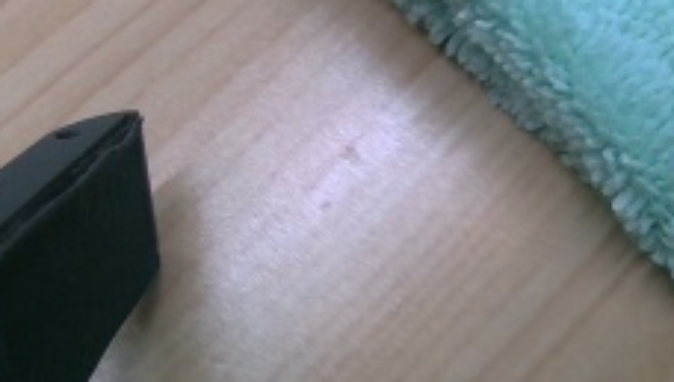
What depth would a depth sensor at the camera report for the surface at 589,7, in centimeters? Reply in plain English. It's 9.1 cm away.
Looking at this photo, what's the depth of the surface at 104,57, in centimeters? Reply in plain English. The camera is 11.4 cm from the surface at 104,57.
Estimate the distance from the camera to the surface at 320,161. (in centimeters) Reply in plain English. I'd estimate 10.6 cm.
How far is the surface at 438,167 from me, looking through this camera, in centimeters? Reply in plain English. Roughly 10.5 cm from the viewpoint.
